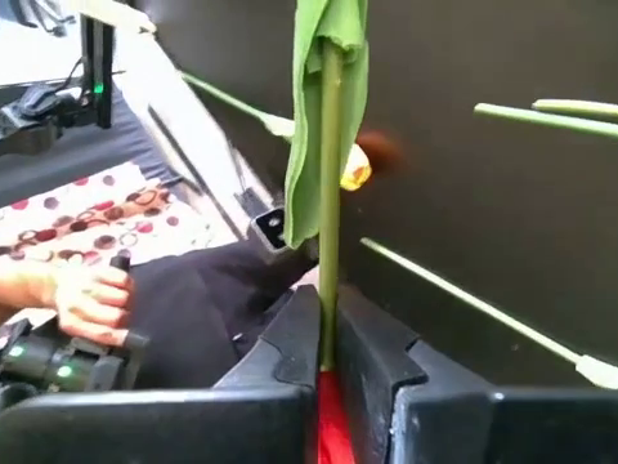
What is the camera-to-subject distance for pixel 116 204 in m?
2.280

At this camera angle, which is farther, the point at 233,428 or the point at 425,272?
the point at 425,272

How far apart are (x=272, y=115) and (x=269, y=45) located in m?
0.064

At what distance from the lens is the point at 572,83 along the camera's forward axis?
22.7 centimetres

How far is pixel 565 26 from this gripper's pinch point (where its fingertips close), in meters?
0.209

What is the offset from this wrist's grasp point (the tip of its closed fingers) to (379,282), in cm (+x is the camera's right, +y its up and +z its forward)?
(5.7, -2.8, 27.9)

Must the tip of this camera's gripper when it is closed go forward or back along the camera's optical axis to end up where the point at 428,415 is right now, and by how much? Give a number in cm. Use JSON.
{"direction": "back", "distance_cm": 5.8}

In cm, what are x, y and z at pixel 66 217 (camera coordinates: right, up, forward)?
(-128.4, 7.8, 215.9)

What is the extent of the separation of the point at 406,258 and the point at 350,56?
0.924ft

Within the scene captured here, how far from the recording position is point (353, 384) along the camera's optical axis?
0.084 m

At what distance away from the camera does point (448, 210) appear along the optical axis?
12.18 inches

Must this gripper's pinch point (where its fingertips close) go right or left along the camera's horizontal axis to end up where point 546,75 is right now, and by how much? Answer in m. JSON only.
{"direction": "right", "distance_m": 0.124}

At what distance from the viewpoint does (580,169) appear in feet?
0.782

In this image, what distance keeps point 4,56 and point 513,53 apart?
3.489 meters

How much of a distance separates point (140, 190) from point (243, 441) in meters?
2.539

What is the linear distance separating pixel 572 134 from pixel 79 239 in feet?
7.558

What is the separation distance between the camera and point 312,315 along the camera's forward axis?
0.278ft

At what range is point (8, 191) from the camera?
2.170 meters

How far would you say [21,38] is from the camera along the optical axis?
9.126ft

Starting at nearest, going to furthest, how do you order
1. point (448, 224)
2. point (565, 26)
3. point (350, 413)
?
point (350, 413) → point (565, 26) → point (448, 224)

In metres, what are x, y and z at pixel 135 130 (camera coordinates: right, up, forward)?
(-1.107, 0.646, 2.630)

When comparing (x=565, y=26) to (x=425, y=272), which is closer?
(x=565, y=26)

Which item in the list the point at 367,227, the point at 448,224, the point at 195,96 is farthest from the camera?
the point at 195,96

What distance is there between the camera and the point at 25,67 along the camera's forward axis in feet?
8.937

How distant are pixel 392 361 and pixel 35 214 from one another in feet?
8.266

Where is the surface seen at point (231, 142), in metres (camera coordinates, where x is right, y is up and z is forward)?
(-0.091, 0.105, 0.487)

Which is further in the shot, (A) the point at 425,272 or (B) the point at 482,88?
(A) the point at 425,272
